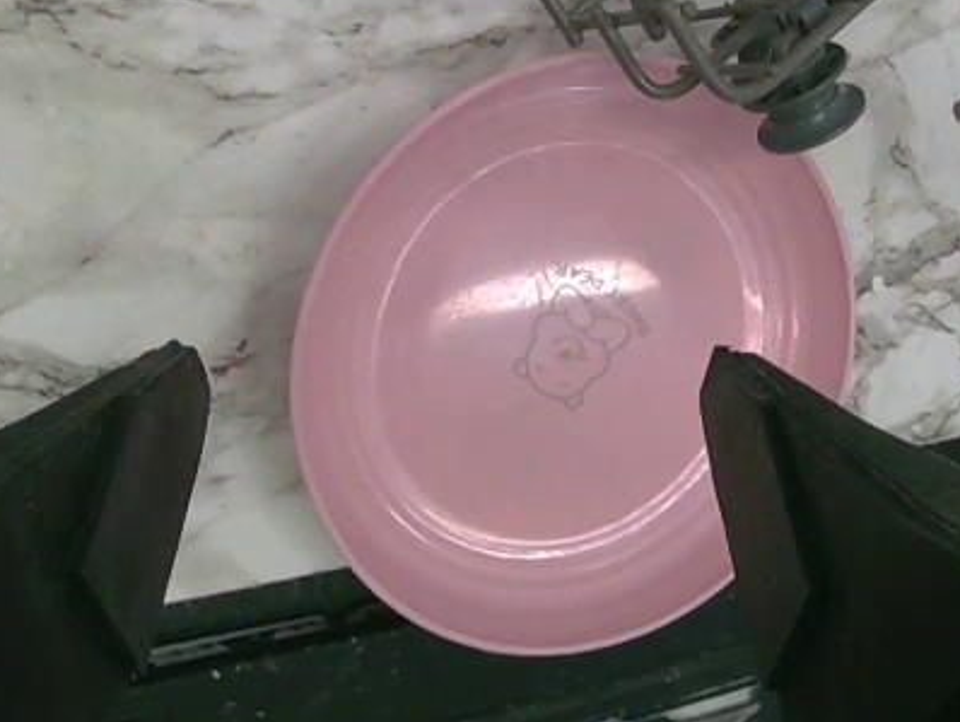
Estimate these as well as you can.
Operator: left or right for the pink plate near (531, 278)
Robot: right
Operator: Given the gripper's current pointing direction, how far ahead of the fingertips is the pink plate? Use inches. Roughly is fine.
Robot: 5
